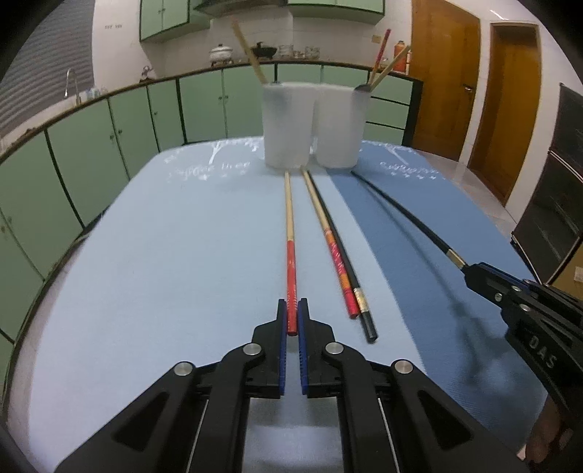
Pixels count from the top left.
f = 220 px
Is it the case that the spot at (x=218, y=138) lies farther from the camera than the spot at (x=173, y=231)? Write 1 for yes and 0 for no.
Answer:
1
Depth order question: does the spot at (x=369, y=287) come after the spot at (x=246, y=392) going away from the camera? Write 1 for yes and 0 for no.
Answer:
1
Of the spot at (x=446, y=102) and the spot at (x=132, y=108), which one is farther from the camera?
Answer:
the spot at (x=446, y=102)
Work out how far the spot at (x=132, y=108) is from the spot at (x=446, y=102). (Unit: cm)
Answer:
about 296.5 cm
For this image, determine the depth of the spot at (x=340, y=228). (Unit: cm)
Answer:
about 21.3 cm
